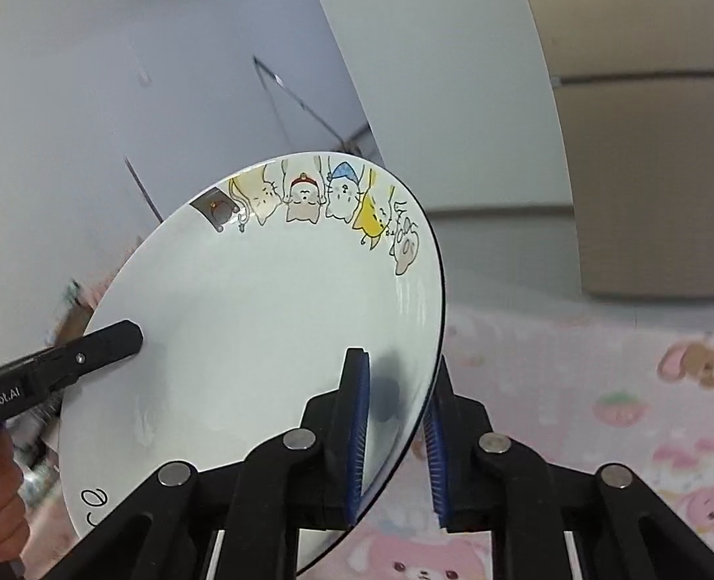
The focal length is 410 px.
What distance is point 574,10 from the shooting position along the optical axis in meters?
0.63

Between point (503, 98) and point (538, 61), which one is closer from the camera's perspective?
point (538, 61)

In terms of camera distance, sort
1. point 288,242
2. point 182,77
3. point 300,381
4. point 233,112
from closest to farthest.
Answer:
point 300,381 < point 288,242 < point 182,77 < point 233,112

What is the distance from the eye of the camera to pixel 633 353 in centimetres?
22.4

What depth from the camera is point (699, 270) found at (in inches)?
33.50

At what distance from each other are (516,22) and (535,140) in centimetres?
47.9

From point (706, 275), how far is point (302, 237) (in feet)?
3.99

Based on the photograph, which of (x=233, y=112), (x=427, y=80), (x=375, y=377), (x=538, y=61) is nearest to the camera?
(x=375, y=377)

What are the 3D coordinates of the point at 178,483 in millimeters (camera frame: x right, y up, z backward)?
(-35, -37, -67)

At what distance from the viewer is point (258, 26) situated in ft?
8.25

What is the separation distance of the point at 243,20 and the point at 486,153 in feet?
7.01

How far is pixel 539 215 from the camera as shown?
1611 mm

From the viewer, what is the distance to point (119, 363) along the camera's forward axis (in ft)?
0.63

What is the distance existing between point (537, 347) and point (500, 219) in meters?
1.57

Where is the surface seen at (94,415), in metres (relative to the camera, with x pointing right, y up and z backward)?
(-0.135, -0.067, -0.170)

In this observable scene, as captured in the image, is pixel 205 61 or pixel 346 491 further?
pixel 205 61

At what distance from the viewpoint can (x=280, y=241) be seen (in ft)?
0.64

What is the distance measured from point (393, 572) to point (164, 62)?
108.28 inches

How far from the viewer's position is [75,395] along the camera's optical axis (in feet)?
0.56

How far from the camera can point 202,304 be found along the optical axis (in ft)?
0.67

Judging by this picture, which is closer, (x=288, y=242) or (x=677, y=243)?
(x=288, y=242)

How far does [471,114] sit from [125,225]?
1959 mm

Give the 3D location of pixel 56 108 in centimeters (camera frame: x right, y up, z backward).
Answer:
(-170.2, 95.0, -162.6)
